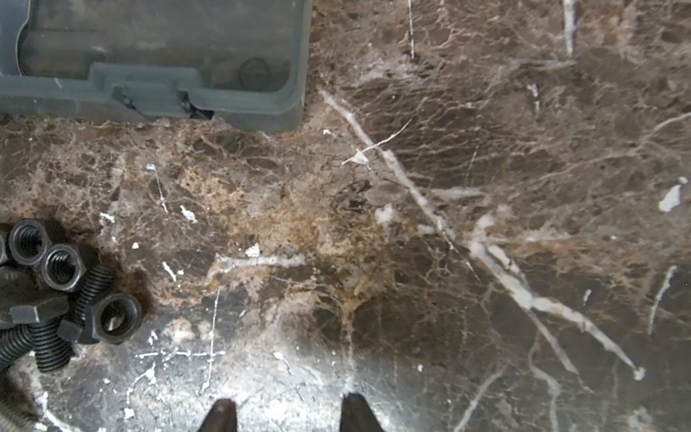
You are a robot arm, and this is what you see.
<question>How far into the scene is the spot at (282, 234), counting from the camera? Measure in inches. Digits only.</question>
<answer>6.3</answer>
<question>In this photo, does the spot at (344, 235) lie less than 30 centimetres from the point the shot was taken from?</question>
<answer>yes</answer>
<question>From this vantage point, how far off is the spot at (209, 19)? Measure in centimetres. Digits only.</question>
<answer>16.1</answer>
